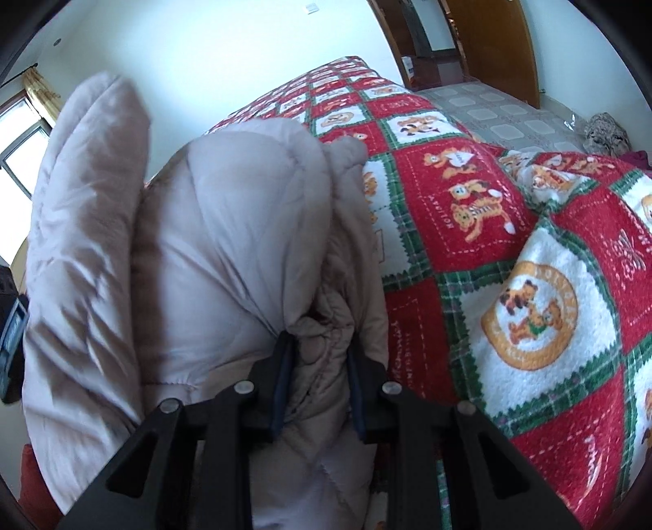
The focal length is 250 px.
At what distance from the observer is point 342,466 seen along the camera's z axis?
0.089 metres

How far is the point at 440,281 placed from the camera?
0.125 m

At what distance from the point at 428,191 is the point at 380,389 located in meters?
0.149

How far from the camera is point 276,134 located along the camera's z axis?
0.509ft

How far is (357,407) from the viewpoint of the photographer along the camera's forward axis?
0.231 feet

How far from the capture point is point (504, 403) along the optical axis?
69 millimetres

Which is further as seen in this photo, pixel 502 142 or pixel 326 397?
pixel 502 142

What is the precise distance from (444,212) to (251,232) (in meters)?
0.122

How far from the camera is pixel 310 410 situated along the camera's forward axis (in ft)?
0.310

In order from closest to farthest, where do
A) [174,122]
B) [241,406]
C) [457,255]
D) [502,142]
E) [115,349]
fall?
[241,406], [115,349], [457,255], [502,142], [174,122]

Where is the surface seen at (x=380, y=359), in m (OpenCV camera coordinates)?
(0.028, 0.039, 0.108)

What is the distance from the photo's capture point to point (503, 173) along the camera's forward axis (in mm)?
145

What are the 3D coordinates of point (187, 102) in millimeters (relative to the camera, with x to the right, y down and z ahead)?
(-1015, -1330, 1378)

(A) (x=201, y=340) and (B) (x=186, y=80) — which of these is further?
(B) (x=186, y=80)

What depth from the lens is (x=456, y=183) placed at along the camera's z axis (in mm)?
156

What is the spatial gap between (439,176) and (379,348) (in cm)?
14.2

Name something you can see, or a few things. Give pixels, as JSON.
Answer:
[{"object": "coat", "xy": [86, 212]}, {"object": "window", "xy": [20, 135]}]

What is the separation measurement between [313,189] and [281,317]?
2.67 inches
